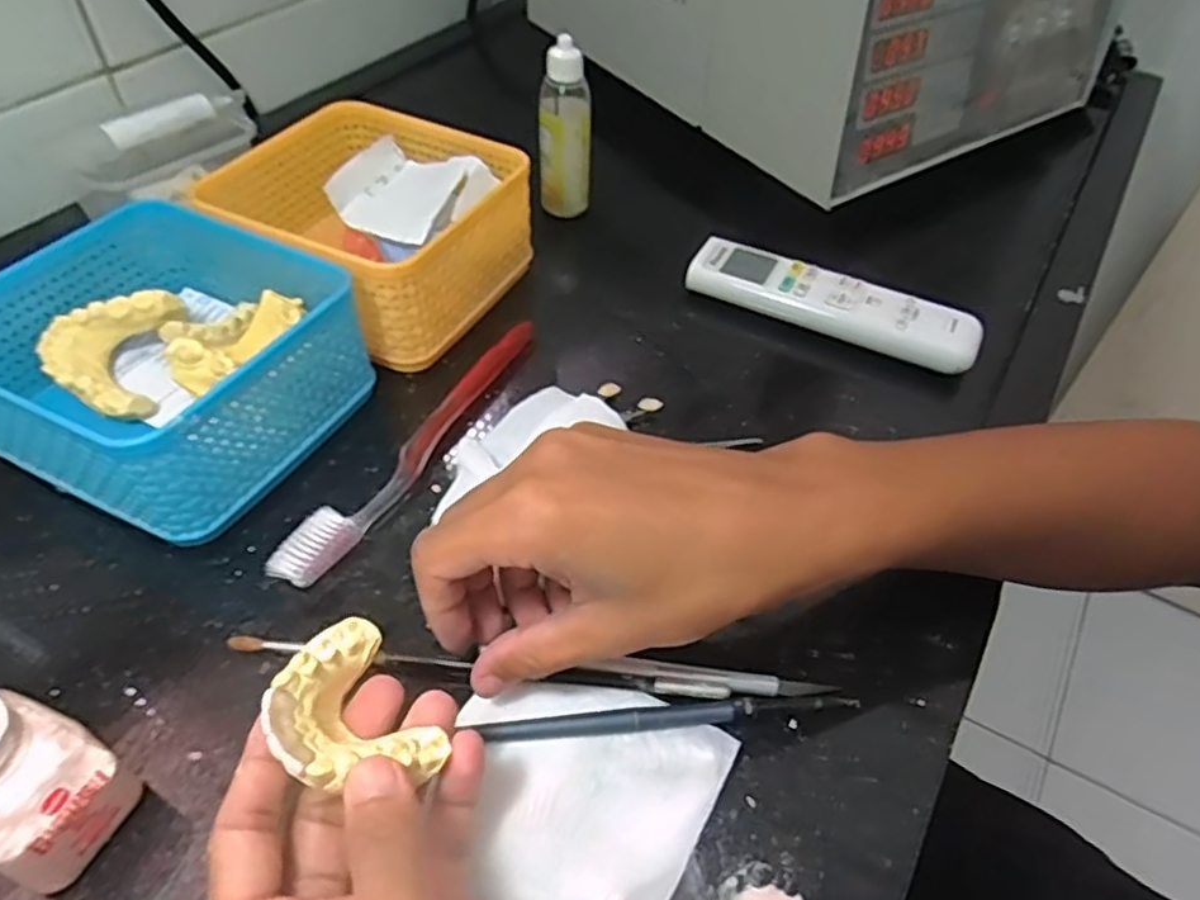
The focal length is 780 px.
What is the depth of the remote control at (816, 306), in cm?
48.6
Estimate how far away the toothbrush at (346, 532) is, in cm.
36.8
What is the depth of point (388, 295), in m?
0.398
